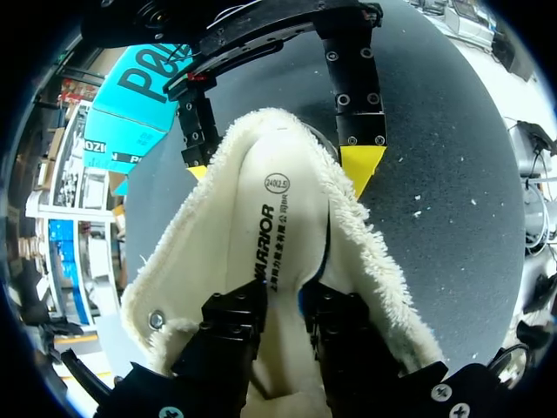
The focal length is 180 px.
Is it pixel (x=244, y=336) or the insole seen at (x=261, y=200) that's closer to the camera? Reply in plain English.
Pixel (x=244, y=336) is in front.
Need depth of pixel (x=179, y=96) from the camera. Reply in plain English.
Approximately 8.4 centimeters.
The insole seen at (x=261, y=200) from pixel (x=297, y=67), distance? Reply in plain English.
13.7 centimeters or so.
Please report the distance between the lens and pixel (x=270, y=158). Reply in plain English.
Pixel (x=270, y=158) sits about 10.6 centimeters away.
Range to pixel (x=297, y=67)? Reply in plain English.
13.5 centimeters.
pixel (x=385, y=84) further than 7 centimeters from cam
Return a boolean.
true
